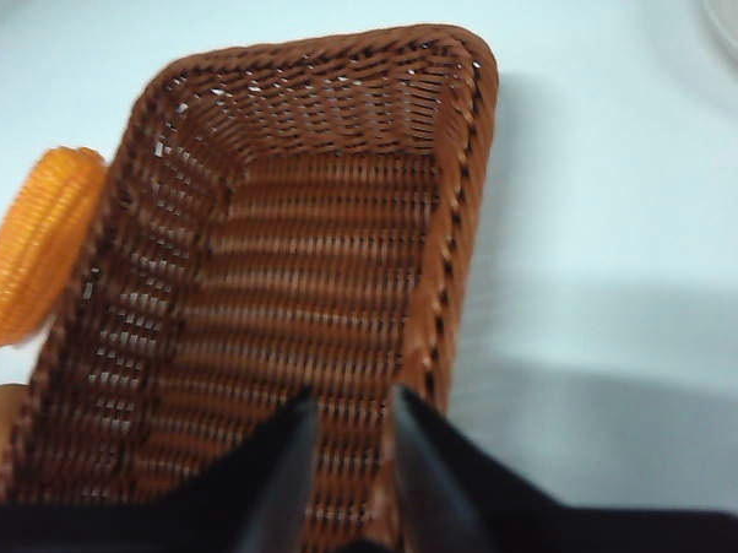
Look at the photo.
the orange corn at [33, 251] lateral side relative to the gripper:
left
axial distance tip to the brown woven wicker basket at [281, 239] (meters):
0.177
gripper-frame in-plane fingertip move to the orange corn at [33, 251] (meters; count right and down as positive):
[-0.184, 0.021]
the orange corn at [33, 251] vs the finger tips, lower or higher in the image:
higher
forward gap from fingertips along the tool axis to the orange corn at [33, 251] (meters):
0.191
